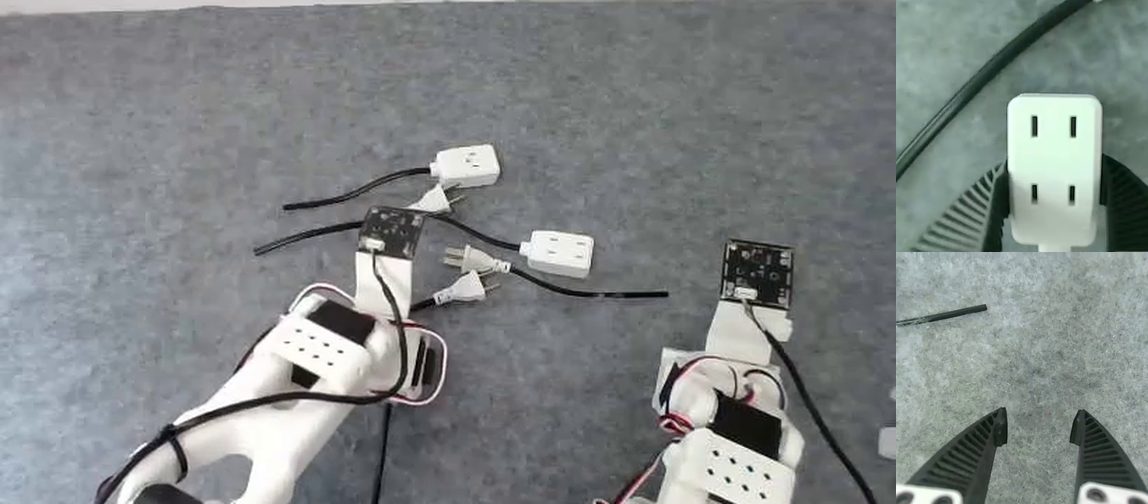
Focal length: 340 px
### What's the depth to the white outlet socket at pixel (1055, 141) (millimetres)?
107 mm

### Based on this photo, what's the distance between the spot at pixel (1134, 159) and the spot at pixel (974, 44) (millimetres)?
76 mm

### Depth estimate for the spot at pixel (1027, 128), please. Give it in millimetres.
108 mm

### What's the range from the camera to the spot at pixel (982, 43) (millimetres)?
117 mm

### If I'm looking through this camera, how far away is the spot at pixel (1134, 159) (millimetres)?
134 mm

